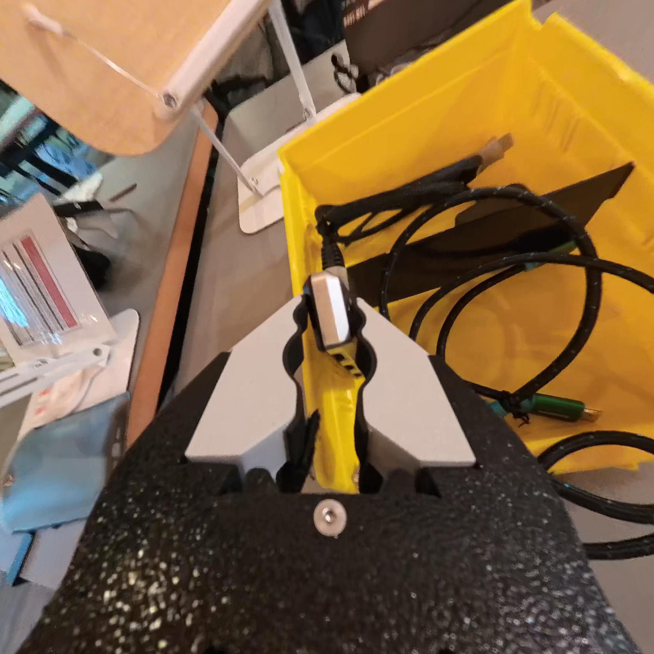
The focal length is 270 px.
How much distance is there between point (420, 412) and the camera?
0.243 ft

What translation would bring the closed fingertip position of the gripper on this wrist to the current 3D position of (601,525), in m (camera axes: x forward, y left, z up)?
(0.010, -0.161, -0.132)

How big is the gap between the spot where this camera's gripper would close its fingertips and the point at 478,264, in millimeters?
145

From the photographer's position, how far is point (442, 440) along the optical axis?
2.64 inches

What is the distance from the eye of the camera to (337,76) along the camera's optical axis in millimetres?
396

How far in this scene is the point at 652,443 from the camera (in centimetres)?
11.9

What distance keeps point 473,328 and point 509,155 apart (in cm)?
17.5

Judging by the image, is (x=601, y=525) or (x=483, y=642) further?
(x=601, y=525)

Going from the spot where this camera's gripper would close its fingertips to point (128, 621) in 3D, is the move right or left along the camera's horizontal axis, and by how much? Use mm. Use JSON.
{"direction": "left", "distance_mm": 28}

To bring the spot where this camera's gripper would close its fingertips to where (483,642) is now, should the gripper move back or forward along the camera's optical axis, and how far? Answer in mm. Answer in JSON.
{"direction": "back", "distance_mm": 115}

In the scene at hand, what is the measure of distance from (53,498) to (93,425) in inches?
3.19

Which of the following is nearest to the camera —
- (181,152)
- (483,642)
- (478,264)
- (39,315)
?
(483,642)

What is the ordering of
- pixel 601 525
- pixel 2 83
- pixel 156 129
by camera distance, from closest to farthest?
pixel 601 525 → pixel 156 129 → pixel 2 83

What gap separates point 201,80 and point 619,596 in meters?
0.48

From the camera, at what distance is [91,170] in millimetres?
2477

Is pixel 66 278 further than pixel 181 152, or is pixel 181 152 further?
pixel 181 152

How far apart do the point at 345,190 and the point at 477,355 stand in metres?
0.21

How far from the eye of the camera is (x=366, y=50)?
43.0 cm

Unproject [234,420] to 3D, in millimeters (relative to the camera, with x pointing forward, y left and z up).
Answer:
(71, 24, -24)

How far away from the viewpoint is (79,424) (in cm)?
30.2

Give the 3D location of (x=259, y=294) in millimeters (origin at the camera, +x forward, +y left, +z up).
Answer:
(353, 87, 42)

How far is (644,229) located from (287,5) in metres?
2.03

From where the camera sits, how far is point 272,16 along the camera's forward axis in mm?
307

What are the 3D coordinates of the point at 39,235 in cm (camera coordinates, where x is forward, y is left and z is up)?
(33.2, 34.8, 11.1)

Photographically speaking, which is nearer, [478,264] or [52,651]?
[52,651]

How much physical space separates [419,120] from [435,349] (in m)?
0.21

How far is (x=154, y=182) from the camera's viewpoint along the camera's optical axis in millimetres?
499
